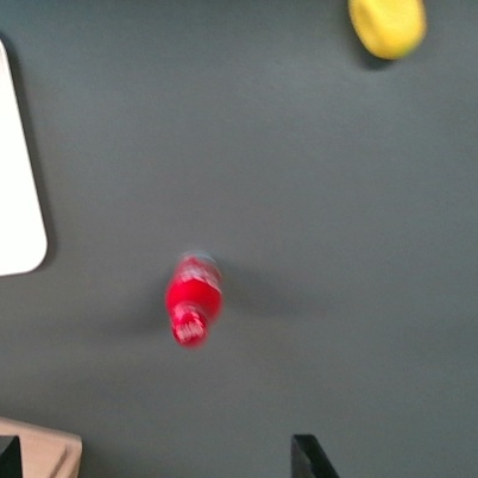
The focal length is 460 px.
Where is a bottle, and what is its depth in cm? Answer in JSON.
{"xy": [194, 296], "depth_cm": 39.3}
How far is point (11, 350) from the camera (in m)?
0.552
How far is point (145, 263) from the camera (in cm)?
51.9
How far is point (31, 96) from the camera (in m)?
0.480
